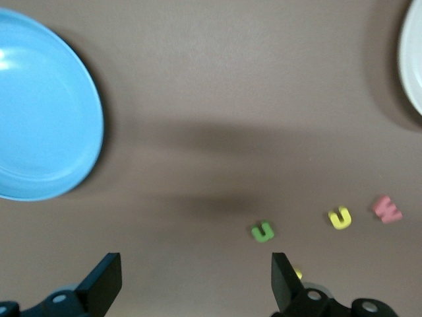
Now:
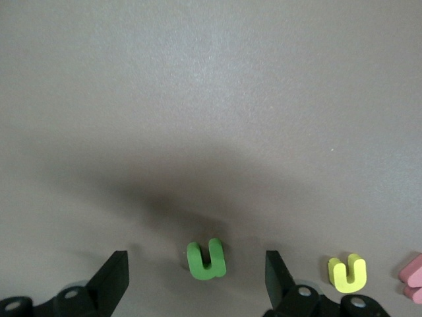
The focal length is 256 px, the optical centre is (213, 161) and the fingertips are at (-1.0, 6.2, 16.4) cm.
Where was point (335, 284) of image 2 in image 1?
[333, 225]
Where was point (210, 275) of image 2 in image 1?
[266, 238]
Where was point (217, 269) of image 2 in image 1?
[269, 234]
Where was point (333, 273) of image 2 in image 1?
[331, 220]
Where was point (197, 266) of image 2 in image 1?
[258, 236]
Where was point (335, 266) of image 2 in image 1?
[331, 216]
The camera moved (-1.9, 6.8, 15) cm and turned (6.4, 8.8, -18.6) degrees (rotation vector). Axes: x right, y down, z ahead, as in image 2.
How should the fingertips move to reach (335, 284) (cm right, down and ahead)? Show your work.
In image 1: (333, 225)
Lens distortion: small
Corrected for the turn = (333, 225) rotated by (-6.4, -8.8, 18.6) degrees = (262, 281)
Parallax in x = 262 − 335 = -73 px
Pixels from centre = 262 − 213 = 49 px
Depth = (focal length × move right − pixels from centre × move ahead) / parallax = (256 × (-1.9) − 49 × 15) / (-73) = (-486.4 − 735) / (-73) = -1221.4 / (-73) = 16.7 cm
Right of the camera ≈ 8.1 cm
Down from the camera ≈ 8.1 cm
From the fingertips = (right, down, depth) − fingertips = (8.1, 8.1, 16.7) − (-1.0, 6.2, 16.4) = (9.1, 1.9, 0.3) cm
Between the fingers? no
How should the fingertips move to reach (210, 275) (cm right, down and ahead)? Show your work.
In image 1: (266, 238)
Lens distortion: small, but the point shifts too little to triangulate reliably
Depth ≈ 16.5 cm
Right of the camera = (x − centre x) × depth / focal length = (210 − 213) × 16.5 / 256 = -0.2 cm
Down from the camera = (y − centre y) × depth / focal length = (275 − 161) × 16.5 / 256 = 7.3 cm
From the fingertips = (right, down, depth) − fingertips = (-0.2, 7.3, 16.5) − (-1.0, 6.2, 16.4) = (0.8, 1.1, 0.1) cm
Between the fingers? maybe
